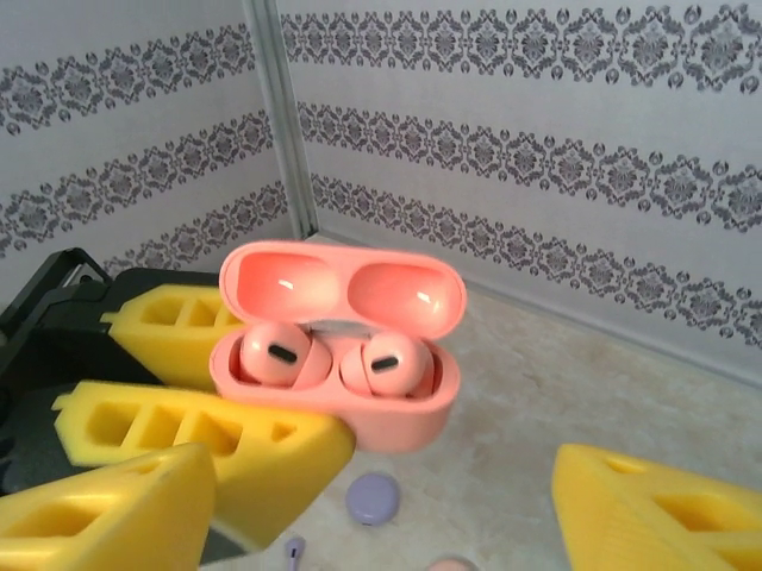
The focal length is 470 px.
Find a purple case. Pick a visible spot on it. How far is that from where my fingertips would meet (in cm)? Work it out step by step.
Where the fingertips would meet: at (384, 467), depth ≈ 9.3 cm
Purple case: at (375, 497), depth ≈ 44.3 cm
Ahead = object depth - fingertip depth = 44.3 - 9.3 = 35.0 cm
Right of the fingertips ≈ -0.6 cm
Down from the fingertips ≈ 16.1 cm
Total distance = sqrt(ahead^2 + right^2 + down^2) = sqrt(35.0^2 + (-0.6)^2 + 16.1^2) = 38.5 cm
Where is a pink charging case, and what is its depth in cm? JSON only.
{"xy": [399, 412], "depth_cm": 10.8}
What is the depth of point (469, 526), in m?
0.432
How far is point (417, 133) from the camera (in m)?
0.691
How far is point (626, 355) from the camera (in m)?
0.583
